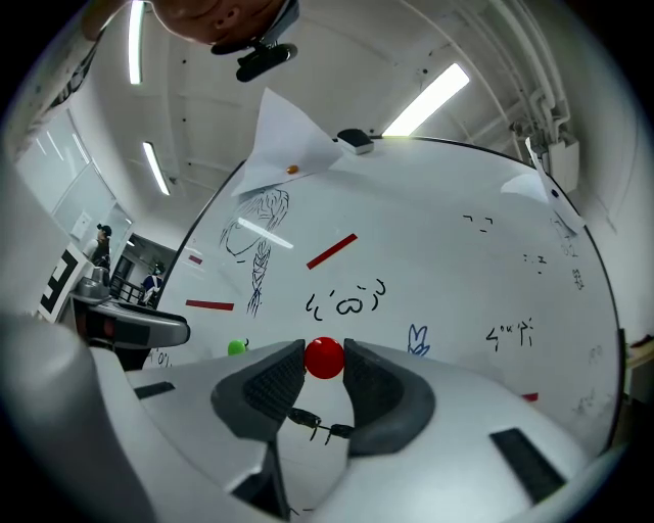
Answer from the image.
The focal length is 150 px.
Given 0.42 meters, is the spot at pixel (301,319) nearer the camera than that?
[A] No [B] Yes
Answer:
[B] Yes
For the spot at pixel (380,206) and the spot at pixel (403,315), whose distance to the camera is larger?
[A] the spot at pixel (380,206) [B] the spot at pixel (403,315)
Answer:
[A] the spot at pixel (380,206)
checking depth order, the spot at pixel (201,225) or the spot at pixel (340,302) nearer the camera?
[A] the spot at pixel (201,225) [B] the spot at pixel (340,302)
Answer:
[B] the spot at pixel (340,302)
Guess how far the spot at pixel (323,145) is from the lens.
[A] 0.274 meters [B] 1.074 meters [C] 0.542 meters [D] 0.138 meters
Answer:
[A] 0.274 meters
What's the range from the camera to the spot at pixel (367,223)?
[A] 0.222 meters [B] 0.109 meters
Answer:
[A] 0.222 meters
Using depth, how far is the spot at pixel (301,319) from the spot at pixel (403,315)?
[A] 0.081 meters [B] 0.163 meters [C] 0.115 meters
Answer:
[C] 0.115 meters
